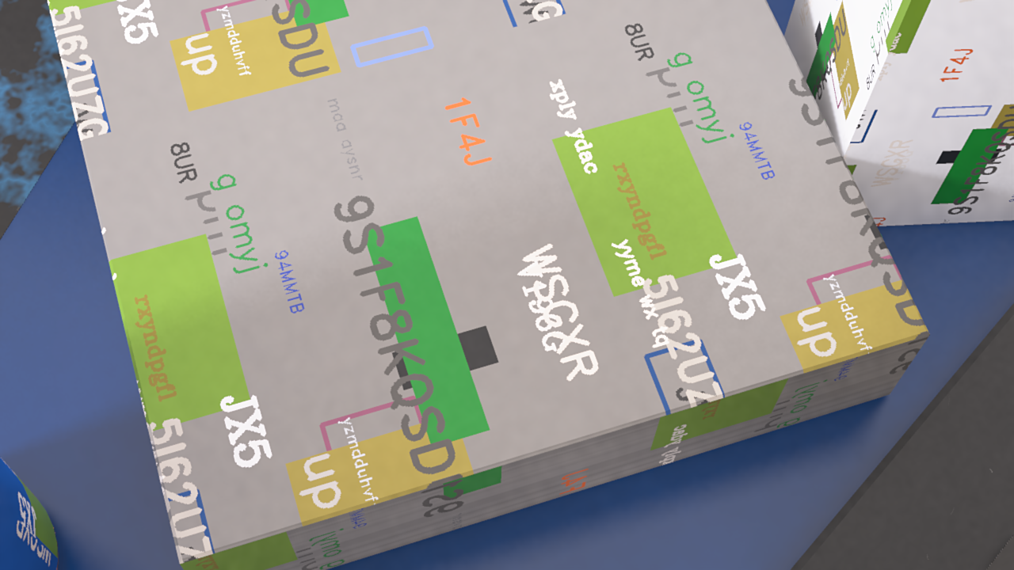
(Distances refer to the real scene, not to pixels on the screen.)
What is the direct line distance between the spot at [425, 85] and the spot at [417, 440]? 10.0cm
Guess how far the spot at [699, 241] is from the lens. 37.3cm
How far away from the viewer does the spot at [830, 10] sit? 39.2cm
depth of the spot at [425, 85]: 39.2cm
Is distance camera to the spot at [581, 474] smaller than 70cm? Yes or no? Yes
